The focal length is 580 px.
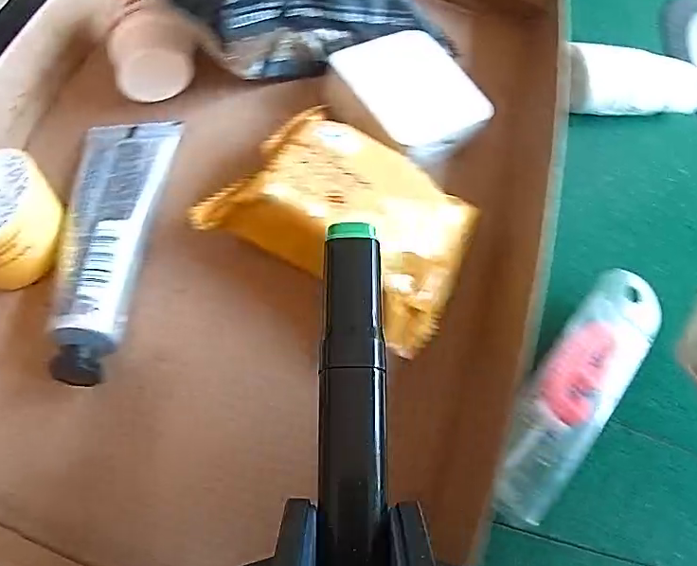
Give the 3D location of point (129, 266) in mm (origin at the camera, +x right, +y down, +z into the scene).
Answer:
(-73, -7, 185)

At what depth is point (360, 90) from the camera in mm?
208

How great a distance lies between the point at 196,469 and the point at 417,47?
0.585 feet

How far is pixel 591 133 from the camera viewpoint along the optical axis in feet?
0.872

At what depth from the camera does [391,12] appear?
0.764 ft

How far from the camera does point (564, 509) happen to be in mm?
185

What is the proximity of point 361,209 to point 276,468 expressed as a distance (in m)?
0.086

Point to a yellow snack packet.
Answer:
[345,208]

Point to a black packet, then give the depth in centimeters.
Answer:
[288, 1], 20.8 centimeters

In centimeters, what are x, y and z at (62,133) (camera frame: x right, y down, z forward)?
(-11.8, -6.7, 21.7)

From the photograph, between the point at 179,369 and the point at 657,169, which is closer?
the point at 179,369

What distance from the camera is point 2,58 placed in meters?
0.188

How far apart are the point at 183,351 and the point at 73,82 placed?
5.62 inches

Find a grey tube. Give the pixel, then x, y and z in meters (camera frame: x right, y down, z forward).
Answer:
(103, 237), at (-0.082, -0.018, 0.185)

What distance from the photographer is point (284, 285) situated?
19.9 centimetres

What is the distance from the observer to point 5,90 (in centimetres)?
19.4

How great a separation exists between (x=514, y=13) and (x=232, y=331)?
0.714ft

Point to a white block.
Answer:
(411,91)

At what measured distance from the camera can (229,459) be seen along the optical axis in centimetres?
17.2

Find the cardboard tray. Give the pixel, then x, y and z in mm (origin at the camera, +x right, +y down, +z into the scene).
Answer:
[186,483], at (-51, 61, 168)

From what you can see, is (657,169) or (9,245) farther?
(657,169)
